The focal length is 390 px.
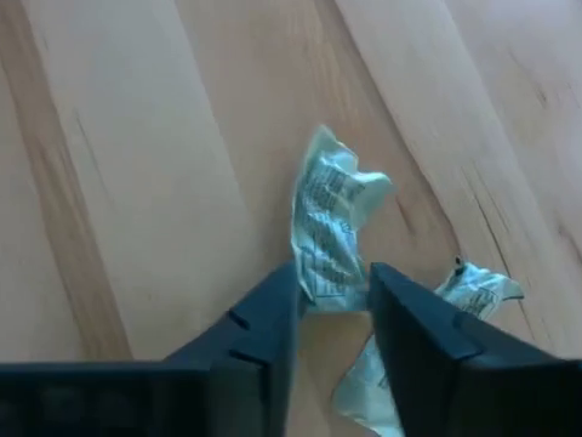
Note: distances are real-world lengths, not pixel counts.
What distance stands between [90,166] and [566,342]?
0.502 ft

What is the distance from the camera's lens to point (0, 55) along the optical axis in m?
0.122

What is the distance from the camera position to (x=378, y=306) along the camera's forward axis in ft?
0.318

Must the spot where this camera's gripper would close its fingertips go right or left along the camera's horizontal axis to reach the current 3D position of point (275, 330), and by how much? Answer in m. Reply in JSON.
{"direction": "left", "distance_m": 0.017}

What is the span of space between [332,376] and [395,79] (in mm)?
94

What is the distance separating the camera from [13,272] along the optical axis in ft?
0.370

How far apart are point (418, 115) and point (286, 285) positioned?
74 mm

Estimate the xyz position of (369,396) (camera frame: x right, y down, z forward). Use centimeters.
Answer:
(2.1, 4.8, 10.6)

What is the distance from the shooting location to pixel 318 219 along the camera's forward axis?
0.107 meters

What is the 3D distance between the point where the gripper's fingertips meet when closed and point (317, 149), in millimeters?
40

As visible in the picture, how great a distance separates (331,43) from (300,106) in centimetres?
2.5

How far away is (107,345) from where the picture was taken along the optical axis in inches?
4.37

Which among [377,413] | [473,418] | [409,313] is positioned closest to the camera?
[473,418]

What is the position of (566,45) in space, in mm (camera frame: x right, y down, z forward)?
(96, -60, 132)

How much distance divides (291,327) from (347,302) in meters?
0.023

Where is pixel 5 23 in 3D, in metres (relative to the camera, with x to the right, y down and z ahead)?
(-0.088, -0.060, 0.124)

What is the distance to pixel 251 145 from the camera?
0.399 ft

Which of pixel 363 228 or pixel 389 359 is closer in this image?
pixel 389 359

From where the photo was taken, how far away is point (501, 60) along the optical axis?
130mm

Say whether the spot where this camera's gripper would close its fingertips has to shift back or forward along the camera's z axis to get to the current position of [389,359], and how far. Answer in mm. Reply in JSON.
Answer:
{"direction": "back", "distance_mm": 19}

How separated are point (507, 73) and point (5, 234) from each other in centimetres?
16.4

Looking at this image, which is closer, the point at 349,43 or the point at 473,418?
the point at 473,418

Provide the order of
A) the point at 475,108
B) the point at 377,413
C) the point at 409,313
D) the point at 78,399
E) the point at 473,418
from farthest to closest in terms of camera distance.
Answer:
1. the point at 475,108
2. the point at 377,413
3. the point at 409,313
4. the point at 473,418
5. the point at 78,399

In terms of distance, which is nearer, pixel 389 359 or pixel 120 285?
pixel 389 359

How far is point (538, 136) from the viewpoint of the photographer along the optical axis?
0.416ft

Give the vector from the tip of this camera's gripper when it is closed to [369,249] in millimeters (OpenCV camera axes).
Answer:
(9, -9, 10)

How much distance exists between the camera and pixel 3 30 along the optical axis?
12.3 cm
